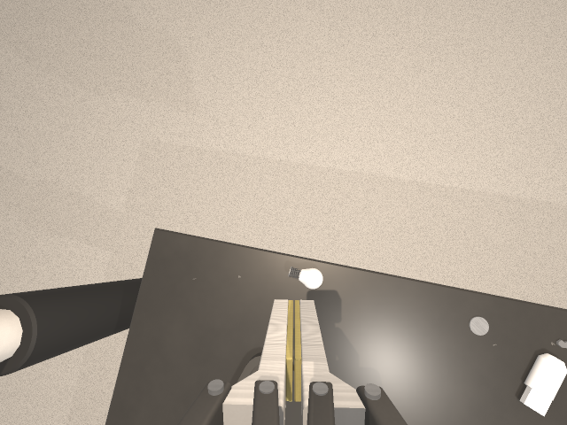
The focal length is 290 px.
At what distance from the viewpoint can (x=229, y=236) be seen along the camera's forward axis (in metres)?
1.278

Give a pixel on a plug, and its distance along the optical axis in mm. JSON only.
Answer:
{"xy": [543, 382], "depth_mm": 272}

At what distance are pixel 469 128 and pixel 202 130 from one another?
3.872ft

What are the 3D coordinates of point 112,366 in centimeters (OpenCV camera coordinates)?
(-73.1, 65.9, 124.9)

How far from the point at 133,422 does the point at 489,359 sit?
0.381 meters

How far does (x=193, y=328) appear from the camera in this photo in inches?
12.92

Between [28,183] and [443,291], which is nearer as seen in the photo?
[443,291]

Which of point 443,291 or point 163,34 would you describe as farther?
point 163,34

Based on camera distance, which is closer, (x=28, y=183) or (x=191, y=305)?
(x=191, y=305)

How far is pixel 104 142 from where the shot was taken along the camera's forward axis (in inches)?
55.82

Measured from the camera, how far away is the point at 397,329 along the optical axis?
1.000 ft

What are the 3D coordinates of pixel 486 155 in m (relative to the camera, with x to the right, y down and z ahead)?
(0.845, -0.237, 1.210)

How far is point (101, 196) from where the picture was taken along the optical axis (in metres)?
1.377

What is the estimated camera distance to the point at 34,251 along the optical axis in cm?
137.2

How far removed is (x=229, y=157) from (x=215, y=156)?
0.222 feet

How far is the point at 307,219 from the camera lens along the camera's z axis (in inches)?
49.31

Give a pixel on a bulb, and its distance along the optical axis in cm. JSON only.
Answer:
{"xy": [307, 276], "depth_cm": 30.3}

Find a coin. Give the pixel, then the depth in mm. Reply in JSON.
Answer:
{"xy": [478, 326], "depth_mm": 295}

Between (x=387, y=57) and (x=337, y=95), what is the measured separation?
0.282 m

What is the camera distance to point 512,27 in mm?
1281
